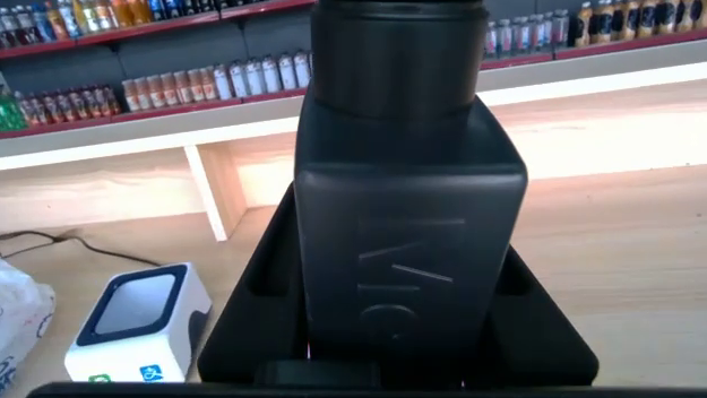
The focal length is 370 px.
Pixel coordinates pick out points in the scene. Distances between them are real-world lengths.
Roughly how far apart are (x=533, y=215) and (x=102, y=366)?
0.518m

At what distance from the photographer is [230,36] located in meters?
2.126

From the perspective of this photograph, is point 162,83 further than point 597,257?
Yes

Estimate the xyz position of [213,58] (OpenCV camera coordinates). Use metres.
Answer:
(-0.830, -0.834, 2.187)

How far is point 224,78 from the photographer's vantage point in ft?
6.759

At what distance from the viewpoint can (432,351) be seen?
76mm

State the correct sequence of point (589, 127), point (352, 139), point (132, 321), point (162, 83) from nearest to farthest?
1. point (352, 139)
2. point (132, 321)
3. point (589, 127)
4. point (162, 83)

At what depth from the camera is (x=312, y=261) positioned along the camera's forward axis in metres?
0.065

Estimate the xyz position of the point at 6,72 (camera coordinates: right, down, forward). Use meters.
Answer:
(-2.044, -0.745, 2.160)

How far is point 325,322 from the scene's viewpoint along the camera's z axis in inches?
2.84

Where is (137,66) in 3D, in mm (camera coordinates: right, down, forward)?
(-1306, -804, 2221)

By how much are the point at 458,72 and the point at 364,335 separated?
2.05 inches

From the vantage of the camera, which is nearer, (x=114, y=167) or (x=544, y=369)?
(x=544, y=369)

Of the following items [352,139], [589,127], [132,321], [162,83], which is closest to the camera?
[352,139]

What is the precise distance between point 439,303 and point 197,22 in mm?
2225

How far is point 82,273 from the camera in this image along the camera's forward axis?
0.544 metres

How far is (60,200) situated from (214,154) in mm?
381

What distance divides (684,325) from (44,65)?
9.657 feet

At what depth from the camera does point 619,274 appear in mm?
400

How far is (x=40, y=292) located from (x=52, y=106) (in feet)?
6.853

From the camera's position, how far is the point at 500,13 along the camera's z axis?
6.310 ft

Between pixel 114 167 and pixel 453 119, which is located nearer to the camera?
pixel 453 119

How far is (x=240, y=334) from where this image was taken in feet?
0.226
